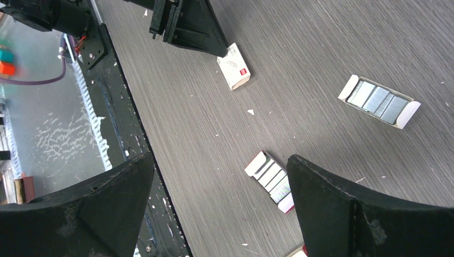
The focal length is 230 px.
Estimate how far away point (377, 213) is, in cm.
6.3
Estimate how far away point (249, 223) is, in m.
0.318
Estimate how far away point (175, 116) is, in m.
0.383
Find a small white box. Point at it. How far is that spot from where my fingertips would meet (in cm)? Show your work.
Where the fingertips would meet: pixel (219, 159), depth ≈ 14.9 cm
Small white box: pixel (232, 64), depth ≈ 31.7 cm
Ahead = object depth - fingertip depth = 31.7 - 14.9 = 16.8 cm
Right of the fingertips ≈ 1.4 cm
Down from the fingertips ≈ -11.0 cm
Straight-line distance = √(ahead² + right² + down²) = √(16.8² + 1.4² + (-11.0)²) = 20.1 cm
